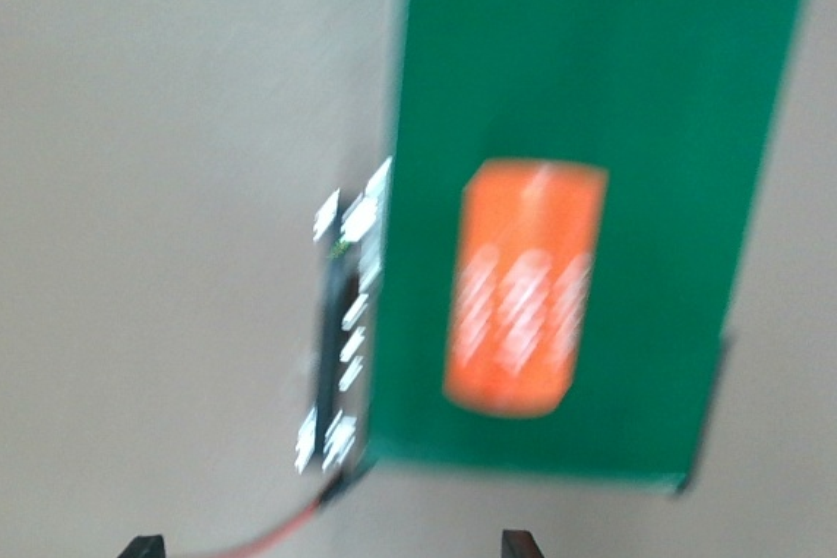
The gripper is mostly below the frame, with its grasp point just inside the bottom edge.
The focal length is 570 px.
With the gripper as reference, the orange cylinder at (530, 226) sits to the right.
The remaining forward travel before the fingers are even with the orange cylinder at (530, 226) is 0.040 m.
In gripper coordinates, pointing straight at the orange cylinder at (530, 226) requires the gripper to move up.
